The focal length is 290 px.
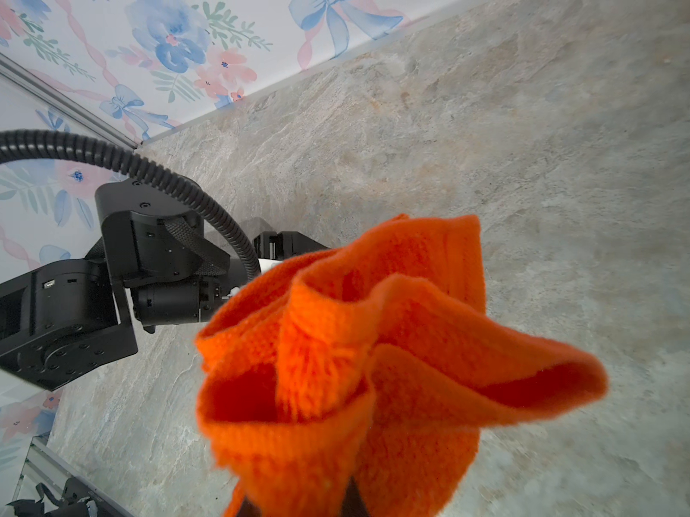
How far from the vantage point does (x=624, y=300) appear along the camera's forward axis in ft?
0.913

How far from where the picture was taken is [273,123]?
528 millimetres

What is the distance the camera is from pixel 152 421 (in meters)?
0.443

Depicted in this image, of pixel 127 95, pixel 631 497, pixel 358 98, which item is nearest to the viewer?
pixel 631 497

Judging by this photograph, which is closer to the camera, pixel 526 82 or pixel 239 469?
pixel 239 469

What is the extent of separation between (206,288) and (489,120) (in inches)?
14.31

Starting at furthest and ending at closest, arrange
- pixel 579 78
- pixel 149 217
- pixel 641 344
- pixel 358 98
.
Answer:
pixel 358 98 > pixel 579 78 > pixel 641 344 > pixel 149 217

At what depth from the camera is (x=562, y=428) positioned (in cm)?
26.8

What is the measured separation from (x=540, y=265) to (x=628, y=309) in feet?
0.215

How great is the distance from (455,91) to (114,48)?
63.4cm

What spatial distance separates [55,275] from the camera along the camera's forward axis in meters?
0.198

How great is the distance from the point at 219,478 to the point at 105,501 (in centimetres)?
25.9

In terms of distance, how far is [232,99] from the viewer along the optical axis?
622 millimetres

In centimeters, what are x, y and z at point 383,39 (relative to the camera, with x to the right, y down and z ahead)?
(5.8, -32.6, 47.6)

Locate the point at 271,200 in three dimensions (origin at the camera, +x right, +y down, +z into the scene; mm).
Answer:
(-126, -90, 474)

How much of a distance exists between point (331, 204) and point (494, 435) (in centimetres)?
30.6

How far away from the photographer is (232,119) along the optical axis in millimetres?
586

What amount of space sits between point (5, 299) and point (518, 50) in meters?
0.567

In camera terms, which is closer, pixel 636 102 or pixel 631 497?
pixel 631 497

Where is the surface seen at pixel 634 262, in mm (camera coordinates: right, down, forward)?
(242, 3, 284)

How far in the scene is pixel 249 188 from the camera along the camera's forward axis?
505mm

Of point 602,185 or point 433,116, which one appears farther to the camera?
point 433,116

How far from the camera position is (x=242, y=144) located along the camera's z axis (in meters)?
0.548
